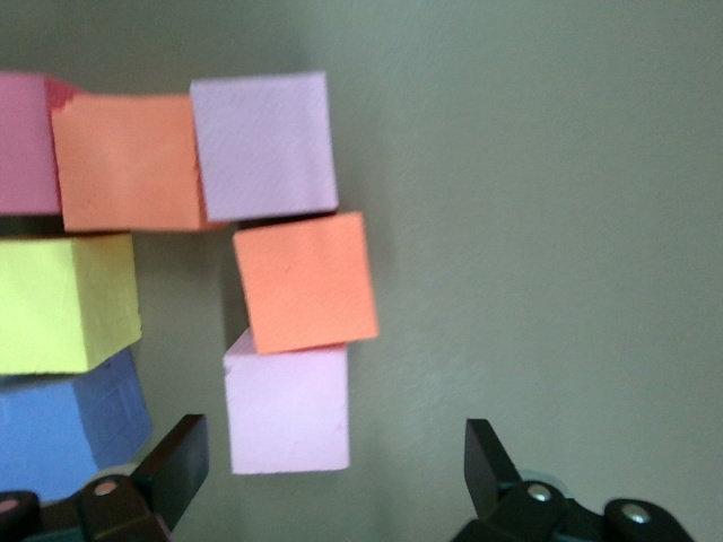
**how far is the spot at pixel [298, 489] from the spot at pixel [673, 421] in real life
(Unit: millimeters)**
Looks like 254 mm.

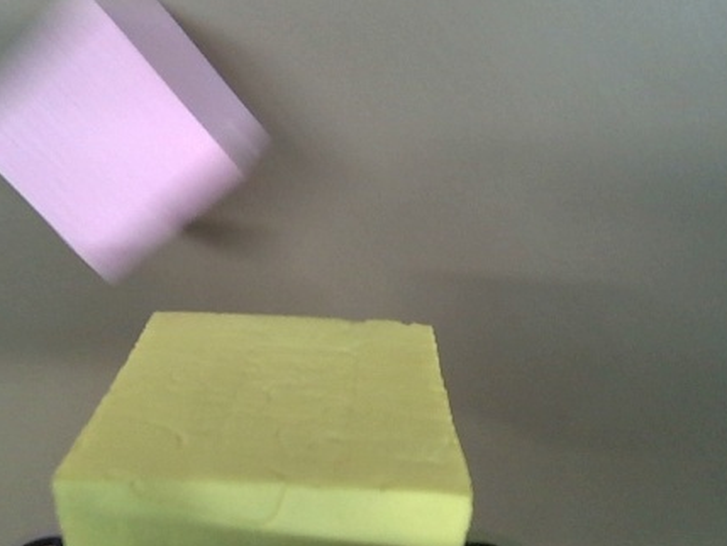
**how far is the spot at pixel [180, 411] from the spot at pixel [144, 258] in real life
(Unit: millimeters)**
Looks like 165 mm.

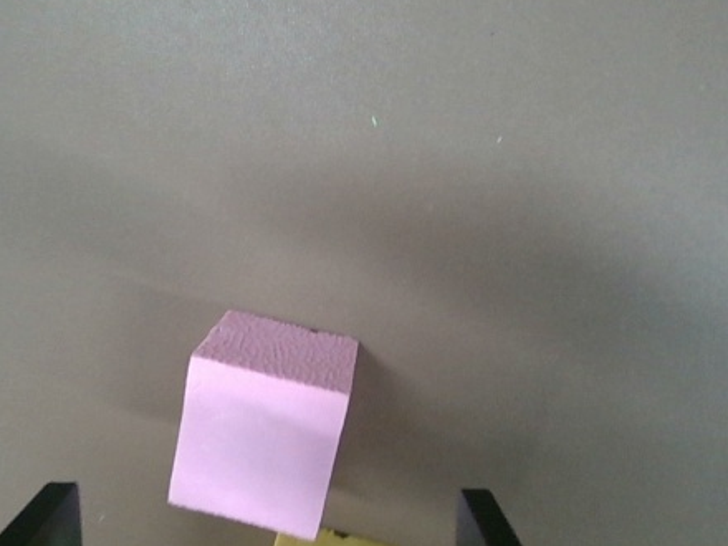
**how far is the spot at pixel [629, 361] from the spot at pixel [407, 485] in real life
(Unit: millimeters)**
Looks like 113 mm.

